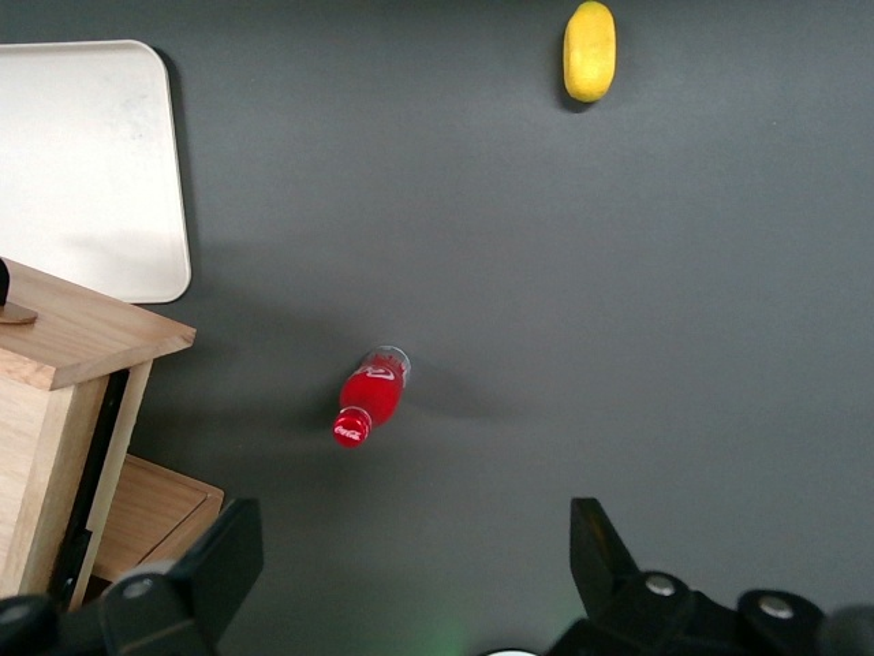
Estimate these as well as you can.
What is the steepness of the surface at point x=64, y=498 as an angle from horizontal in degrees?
89°

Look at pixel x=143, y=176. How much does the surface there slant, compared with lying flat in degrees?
0°

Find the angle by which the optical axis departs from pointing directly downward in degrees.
11°

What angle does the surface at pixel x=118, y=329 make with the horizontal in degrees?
88°

